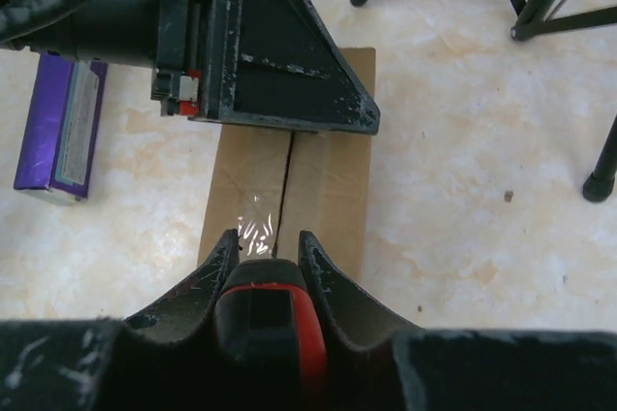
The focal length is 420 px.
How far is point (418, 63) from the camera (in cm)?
39.4
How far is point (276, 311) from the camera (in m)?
0.076
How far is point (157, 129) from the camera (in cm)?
42.2
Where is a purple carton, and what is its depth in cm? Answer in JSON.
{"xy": [52, 178], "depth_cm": 37.0}
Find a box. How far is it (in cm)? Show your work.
Location: (289, 180)
Endpoints: (210, 191), (365, 208)
Size in pixels = sqrt((365 - 210)**2 + (208 - 191)**2) = 156 px
Actual size ~ 9.6 cm
Depth = focal length * actual size / size in pixels = 420 * 9.6 / 156 = 25.8 cm
